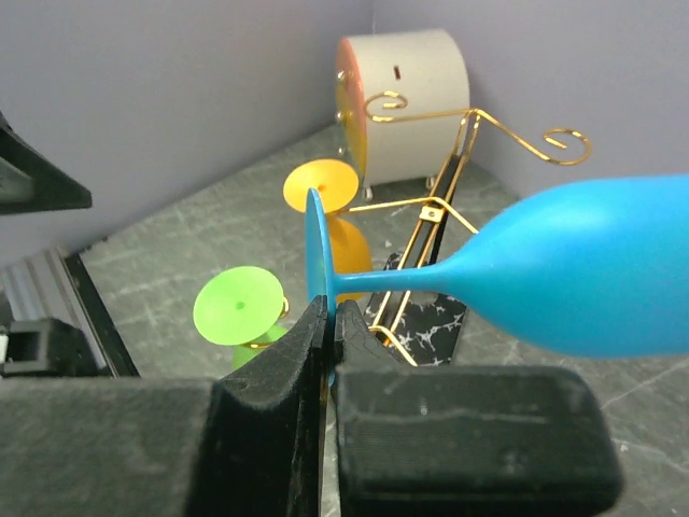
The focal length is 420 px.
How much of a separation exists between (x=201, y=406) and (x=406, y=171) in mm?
709

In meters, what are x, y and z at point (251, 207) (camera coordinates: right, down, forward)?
(-0.189, -0.090, 0.790)

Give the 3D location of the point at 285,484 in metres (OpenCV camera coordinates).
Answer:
(-0.010, 0.033, 0.061)

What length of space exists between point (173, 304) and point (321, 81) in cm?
53.3

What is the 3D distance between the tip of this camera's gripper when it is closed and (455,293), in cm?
5.0

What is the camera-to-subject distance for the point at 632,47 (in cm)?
51.5

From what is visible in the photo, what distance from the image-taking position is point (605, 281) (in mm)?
152

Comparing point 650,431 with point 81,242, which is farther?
point 81,242

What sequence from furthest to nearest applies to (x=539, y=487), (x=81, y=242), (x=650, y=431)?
(x=81, y=242) → (x=650, y=431) → (x=539, y=487)

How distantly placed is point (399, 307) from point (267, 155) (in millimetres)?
662

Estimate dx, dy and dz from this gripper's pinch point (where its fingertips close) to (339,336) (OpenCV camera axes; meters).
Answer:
(0.000, 0.004, -0.043)

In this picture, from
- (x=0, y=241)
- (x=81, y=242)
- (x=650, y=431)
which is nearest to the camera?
(x=650, y=431)

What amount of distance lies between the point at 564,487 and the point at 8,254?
88.7 centimetres

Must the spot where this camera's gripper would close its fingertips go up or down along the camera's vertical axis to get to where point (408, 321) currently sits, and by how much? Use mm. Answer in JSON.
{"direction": "down", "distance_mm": 81}

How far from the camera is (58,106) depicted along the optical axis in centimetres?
60.1

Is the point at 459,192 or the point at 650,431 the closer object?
the point at 650,431

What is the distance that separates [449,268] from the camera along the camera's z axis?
0.17 m

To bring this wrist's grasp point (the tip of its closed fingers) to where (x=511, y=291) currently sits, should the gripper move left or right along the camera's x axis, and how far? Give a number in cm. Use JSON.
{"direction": "right", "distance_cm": 6.4}

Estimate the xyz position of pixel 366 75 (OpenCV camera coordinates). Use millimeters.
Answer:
(20, -260, 611)

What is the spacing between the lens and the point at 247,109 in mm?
805

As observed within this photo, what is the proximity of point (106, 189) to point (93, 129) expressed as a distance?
113 millimetres

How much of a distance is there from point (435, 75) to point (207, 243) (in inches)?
18.36

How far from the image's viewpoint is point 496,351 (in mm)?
617

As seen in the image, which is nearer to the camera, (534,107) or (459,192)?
(534,107)

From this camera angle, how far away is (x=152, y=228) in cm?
76.3

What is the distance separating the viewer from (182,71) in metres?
0.68

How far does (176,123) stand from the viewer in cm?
73.1
